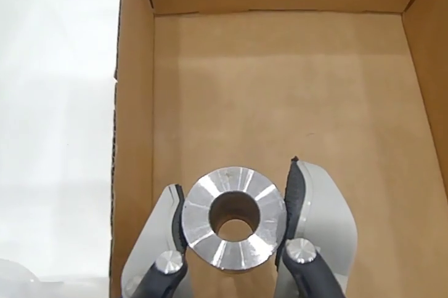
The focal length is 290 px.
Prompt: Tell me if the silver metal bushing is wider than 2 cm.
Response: Yes.

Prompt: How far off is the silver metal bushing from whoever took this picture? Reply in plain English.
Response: The silver metal bushing appears at a camera distance of 11.2 cm.

